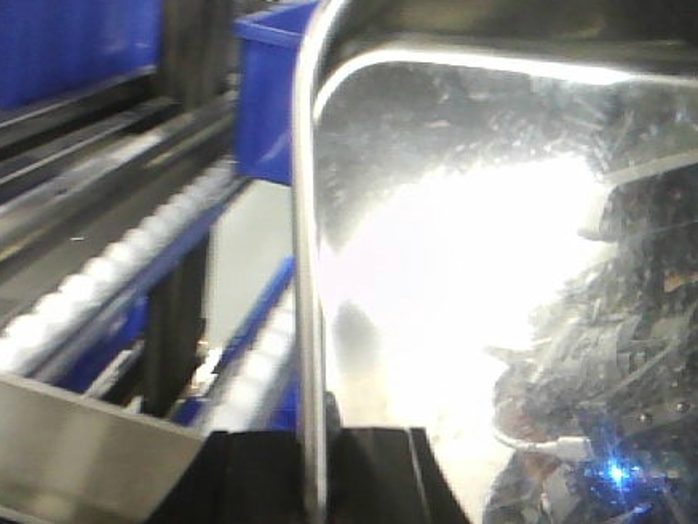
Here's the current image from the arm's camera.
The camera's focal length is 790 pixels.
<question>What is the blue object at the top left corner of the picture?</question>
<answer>A blue plastic bin</answer>
<question>Could you estimate how far point (71,443) is from the camera? Reply in plain English.</question>
<answer>The z-distance from the camera to point (71,443) is 432 mm.</answer>
<question>In terms of distance to the camera, which is greater: point (168,465) or the white roller shelf lane @ (117,286)? Reply in plain English.</question>
<answer>Comparing point (168,465) with the white roller shelf lane @ (117,286), the object at greater depth is the white roller shelf lane @ (117,286).</answer>
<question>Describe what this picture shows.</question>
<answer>A close-up of a shiny, scuffed metal tray with a rounded rim, held near dark gripper jaws, with blue bins and a rack of white rollers to the left.</answer>
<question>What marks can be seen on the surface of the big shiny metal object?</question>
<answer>It is covered in scratches and smudges, with bright glare across it.</answer>
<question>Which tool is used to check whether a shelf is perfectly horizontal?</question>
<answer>A spirit level</answer>
